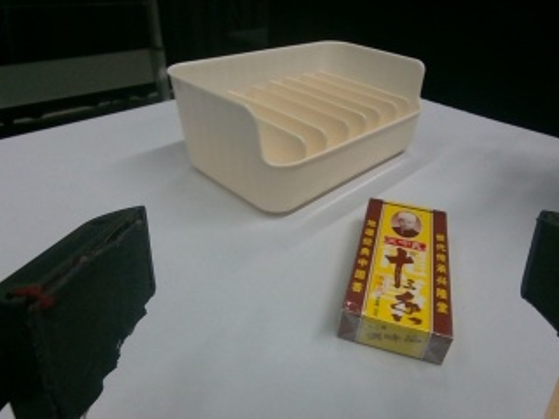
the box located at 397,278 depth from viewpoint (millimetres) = 219
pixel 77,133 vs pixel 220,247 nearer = pixel 220,247
